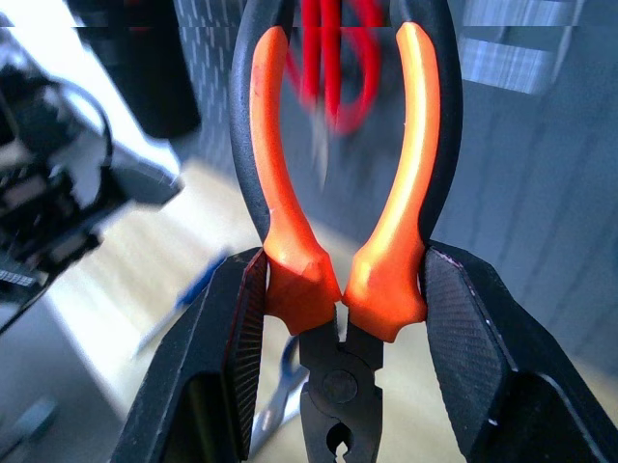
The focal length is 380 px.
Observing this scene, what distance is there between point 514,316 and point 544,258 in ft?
0.958

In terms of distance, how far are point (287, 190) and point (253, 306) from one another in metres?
0.031

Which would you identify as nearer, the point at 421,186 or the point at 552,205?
the point at 421,186

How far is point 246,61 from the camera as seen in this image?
0.312ft

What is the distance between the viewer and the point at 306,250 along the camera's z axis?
9.1 cm

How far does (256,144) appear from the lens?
94 millimetres

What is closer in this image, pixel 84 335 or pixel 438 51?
pixel 438 51

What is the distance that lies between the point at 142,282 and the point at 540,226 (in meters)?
0.431

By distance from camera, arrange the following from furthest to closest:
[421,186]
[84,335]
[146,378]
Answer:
1. [84,335]
2. [421,186]
3. [146,378]

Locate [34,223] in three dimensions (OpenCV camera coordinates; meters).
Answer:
(-0.145, -0.003, 0.206)

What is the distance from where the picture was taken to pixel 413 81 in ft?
0.299

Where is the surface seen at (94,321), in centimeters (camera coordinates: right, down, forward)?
(-24.7, 11.0, 45.2)

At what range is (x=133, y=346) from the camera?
1.359ft

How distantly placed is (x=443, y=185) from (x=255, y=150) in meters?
0.046

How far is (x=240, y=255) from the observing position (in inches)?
3.56

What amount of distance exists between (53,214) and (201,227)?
0.996 feet

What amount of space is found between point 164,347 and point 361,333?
46mm

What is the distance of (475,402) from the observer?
0.067 meters

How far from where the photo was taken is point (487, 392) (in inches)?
2.51

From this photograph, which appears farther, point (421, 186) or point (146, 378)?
point (421, 186)

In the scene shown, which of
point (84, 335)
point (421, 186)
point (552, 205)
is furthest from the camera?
point (84, 335)

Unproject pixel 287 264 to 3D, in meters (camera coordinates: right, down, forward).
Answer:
(-0.003, 0.008, 0.090)

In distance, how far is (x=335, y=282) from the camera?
0.306ft
